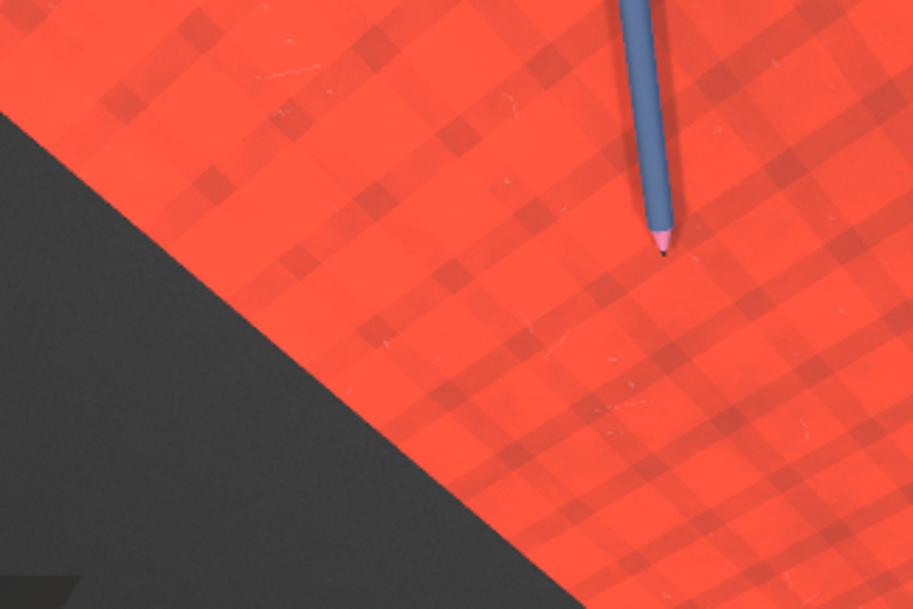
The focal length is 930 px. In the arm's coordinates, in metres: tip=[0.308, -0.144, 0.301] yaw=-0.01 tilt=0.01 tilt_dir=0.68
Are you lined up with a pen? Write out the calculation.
Pen: pixel (641, 60)
Spot straight below the gripper: (576, 32)
Error right in the image: about 0.021 m
Error up in the image: about -0.006 m
Image right, in the arm's axes = (cos(yaw), sin(yaw)) = (cos(-0.01), sin(-0.01)) = (1.000, -0.010)
Image up, in the arm's axes = (-sin(yaw), cos(yaw)) = (0.010, 1.000)
Move = error right * image right + error up * image up = 0.021 * (1.000, -0.010) + (-0.006) * (0.010, 1.000) = (0.021, -0.006) m
Target = tip + move = (0.308, -0.144) + (0.021, -0.006) = (0.329, -0.150) m
Distance to move = sqrt(0.021^2 + (-0.006)^2) = 0.022 m
Lined up (within 0.02 m)? 0.022 >= 0.02, so no
